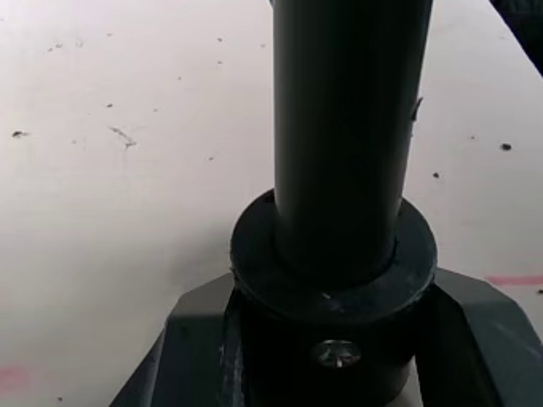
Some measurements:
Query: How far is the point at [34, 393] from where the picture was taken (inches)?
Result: The camera is 3.8 in from the point at [34, 393].
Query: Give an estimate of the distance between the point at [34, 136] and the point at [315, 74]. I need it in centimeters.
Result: Approximately 9.3 cm.
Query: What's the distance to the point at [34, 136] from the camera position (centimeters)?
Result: It's about 13.9 cm away.
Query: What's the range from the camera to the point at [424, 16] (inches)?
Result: That's 2.5 in.
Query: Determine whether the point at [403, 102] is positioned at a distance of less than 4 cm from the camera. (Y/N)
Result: N
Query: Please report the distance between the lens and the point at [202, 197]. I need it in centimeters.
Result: Maybe 12.8 cm.
